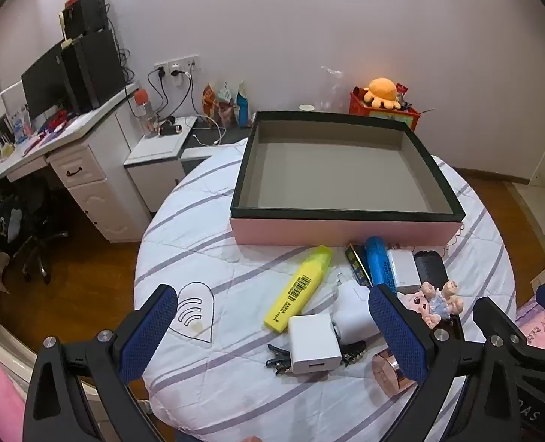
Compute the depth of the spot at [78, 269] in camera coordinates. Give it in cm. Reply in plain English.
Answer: About 103.8 centimeters.
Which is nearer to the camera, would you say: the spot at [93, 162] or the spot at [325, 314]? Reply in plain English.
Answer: The spot at [325, 314], I think.
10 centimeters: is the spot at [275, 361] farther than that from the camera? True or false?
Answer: True.
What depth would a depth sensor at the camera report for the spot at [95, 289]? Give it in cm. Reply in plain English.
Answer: It's roughly 97.0 centimeters from the lens.
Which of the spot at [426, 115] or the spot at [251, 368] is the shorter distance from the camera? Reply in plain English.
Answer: The spot at [251, 368], it seems.
